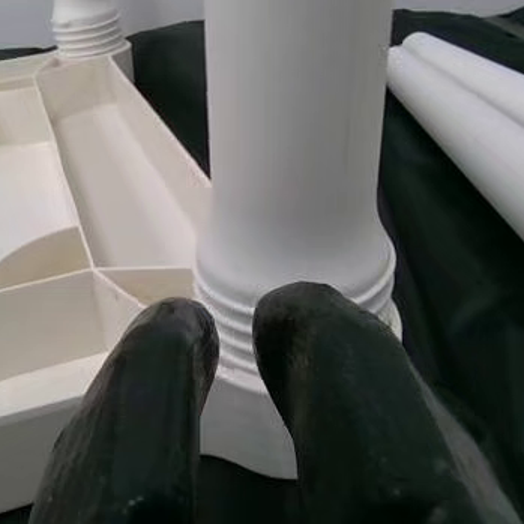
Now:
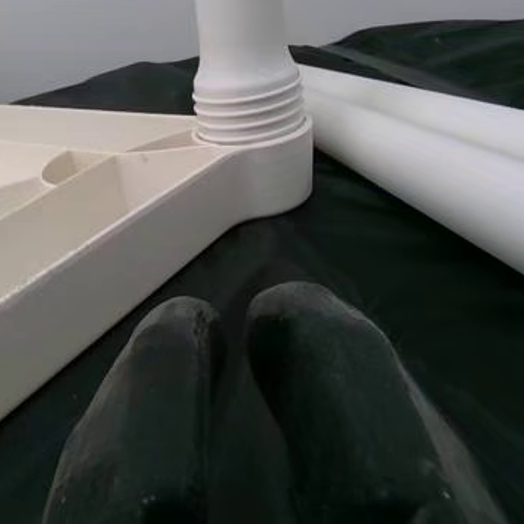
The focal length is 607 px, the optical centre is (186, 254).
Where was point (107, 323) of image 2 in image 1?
hidden
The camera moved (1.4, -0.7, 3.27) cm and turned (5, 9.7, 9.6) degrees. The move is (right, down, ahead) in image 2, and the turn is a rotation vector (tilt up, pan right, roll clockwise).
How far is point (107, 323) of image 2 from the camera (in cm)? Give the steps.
Same point in image 1: hidden, so can't triangulate
Depth by eye ≈ 19.5 cm
